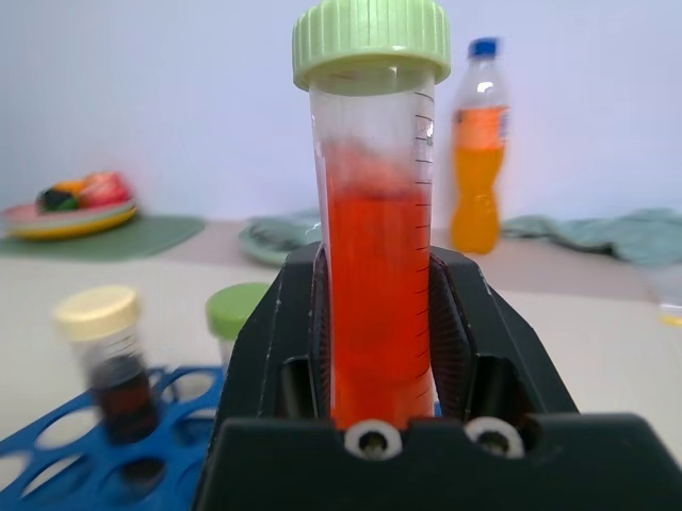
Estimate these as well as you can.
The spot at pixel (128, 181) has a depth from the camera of 81 centimeters.
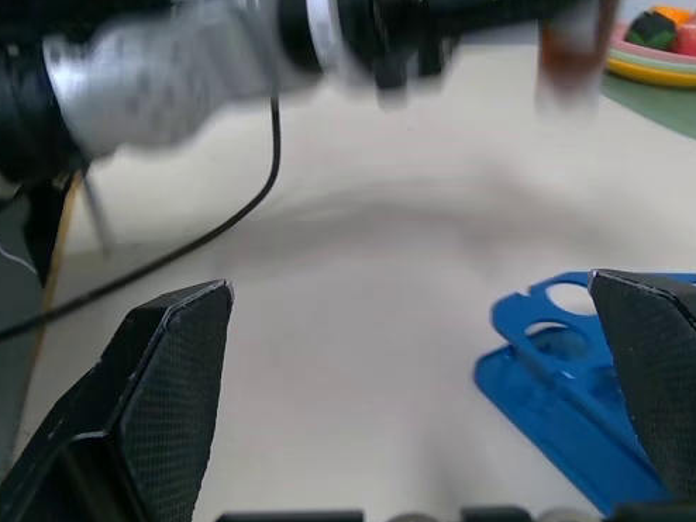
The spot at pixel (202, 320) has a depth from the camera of 9 centimeters.
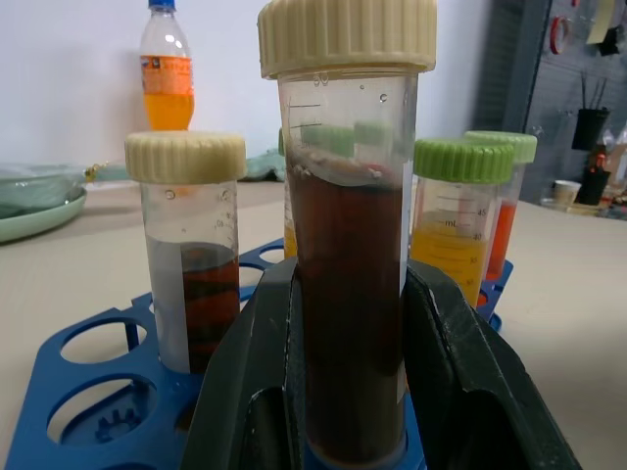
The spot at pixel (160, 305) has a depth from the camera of 13 centimeters.
